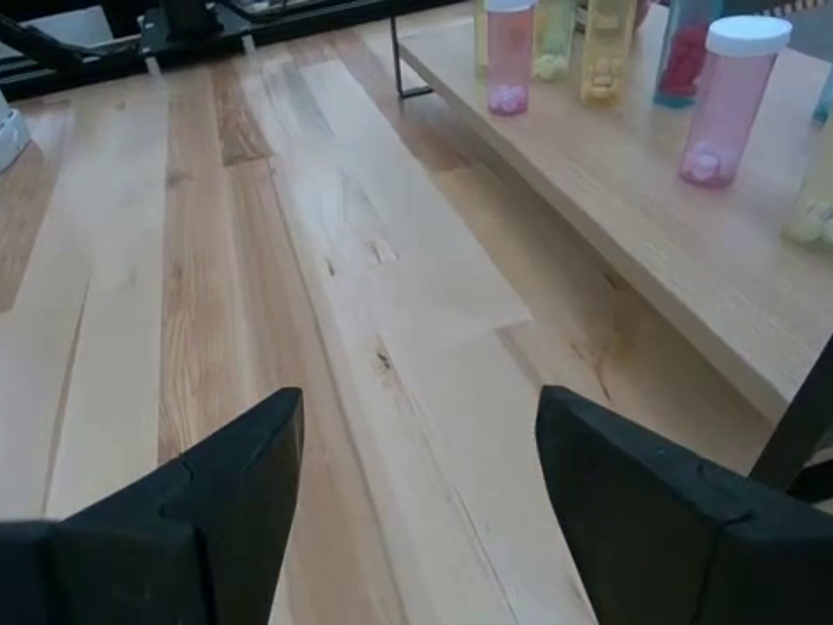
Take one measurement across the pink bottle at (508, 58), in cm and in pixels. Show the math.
True size: about 2.3 cm
Edge pixels: (488, 58), (531, 58)
Apparent size = 531 - 488 = 43 px
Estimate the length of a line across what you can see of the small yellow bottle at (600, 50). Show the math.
True size: about 2.4 cm
Edge pixels: (583, 49), (629, 54)
Apparent size = sqrt((629 - 583)^2 + (54 - 49)^2) = 46 px
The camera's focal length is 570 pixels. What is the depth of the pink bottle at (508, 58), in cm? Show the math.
Distance from the camera = focal length * true size / apparent size = 570 * 2.3 / 43 = 30.5 cm
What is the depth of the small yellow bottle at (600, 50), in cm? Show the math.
Distance from the camera = focal length * true size / apparent size = 570 * 2.4 / 46 = 29.7 cm
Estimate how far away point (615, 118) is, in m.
0.302
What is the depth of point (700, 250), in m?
0.214
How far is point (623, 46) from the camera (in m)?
0.295
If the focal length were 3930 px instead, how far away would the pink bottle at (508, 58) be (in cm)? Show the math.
Distance from the camera = focal length * true size / apparent size = 3930 * 2.3 / 43 = 210.2 cm
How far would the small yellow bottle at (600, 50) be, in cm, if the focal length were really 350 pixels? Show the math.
Distance from the camera = focal length * true size / apparent size = 350 * 2.4 / 46 = 18.3 cm
